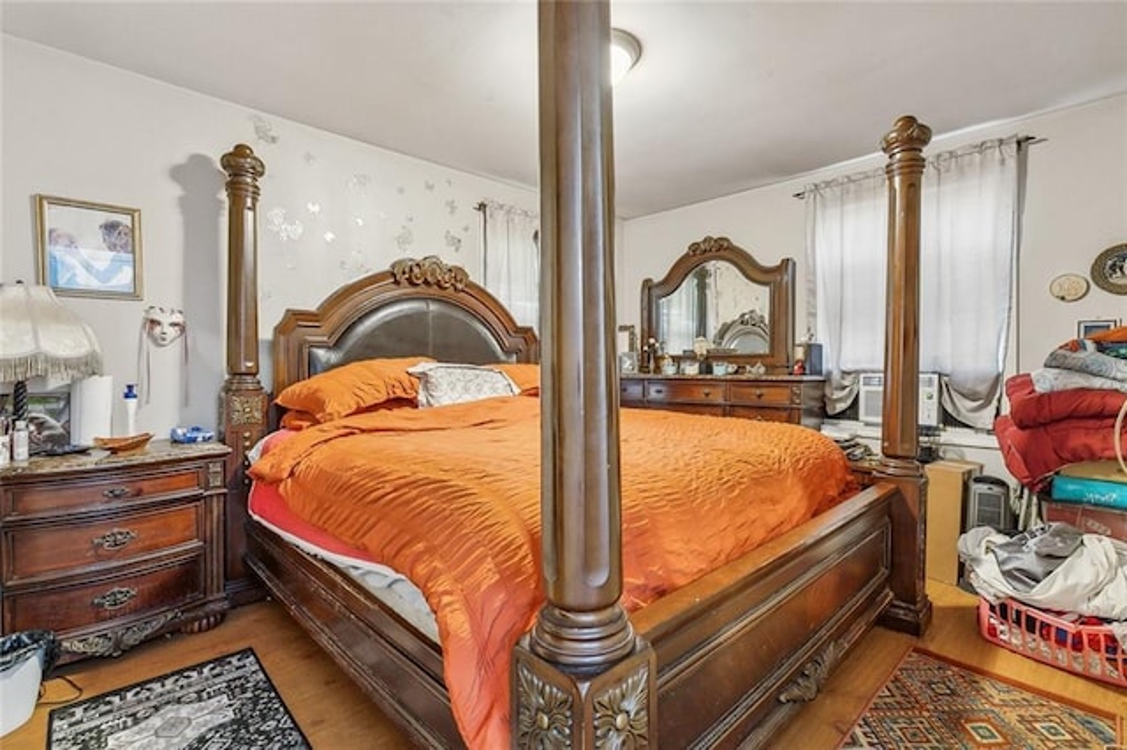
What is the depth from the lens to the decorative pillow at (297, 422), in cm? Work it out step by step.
Edge pixels: (282, 416), (318, 423)
Physical size across the line of sight ~ 17.2 cm
Size in the image = sqrt((318 - 282)**2 + (423 - 416)**2) = 37 px
Focal length ~ 540 px
Depth = focal length * physical size / size in the image = 540 * 17.2 / 37 = 251.0 cm
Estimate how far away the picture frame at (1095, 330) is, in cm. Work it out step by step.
Edge pixels: (1076, 328), (1119, 326)
Physical size across the line of sight ~ 21.6 cm
Size in the image = sqrt((1119 - 1076)**2 + (328 - 326)**2) = 43 px
Depth = focal length * physical size / size in the image = 540 * 21.6 / 43 = 271.3 cm
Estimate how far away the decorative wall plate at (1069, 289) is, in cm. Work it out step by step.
Edge pixels: (1049, 288), (1090, 288)
Physical size across the line of sight ~ 21.6 cm
Size in the image = 1090 - 1049 = 41 px
Depth = focal length * physical size / size in the image = 540 * 21.6 / 41 = 284.5 cm
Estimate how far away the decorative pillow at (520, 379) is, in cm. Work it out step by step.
Edge pixels: (490, 364), (539, 364)
Physical size across the line of sight ~ 28.5 cm
Size in the image = 539 - 490 = 49 px
Depth = focal length * physical size / size in the image = 540 * 28.5 / 49 = 314.1 cm
